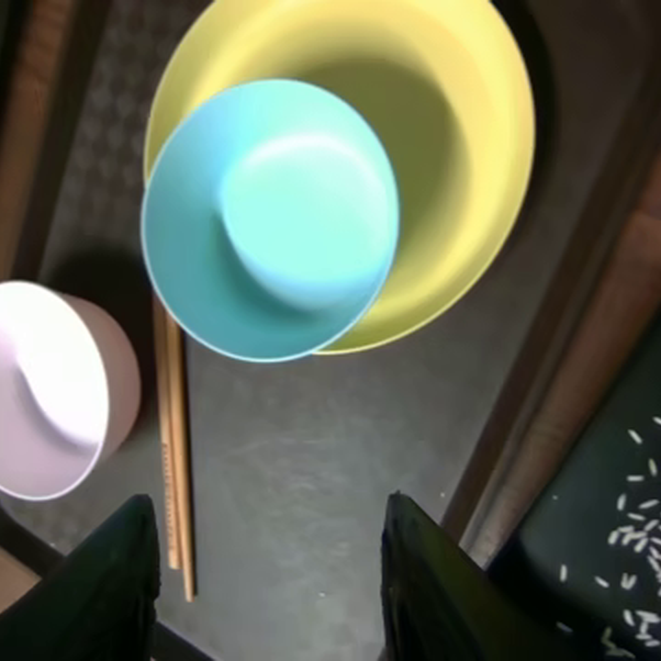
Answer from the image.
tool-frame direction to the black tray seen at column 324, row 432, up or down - Down.
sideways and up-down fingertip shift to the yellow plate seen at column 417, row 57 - 6.8 centimeters to the right / 7.1 centimeters up.
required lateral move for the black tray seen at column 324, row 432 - Right.
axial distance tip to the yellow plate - 22.0 centimeters.
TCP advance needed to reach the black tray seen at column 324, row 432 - 18.3 centimeters.
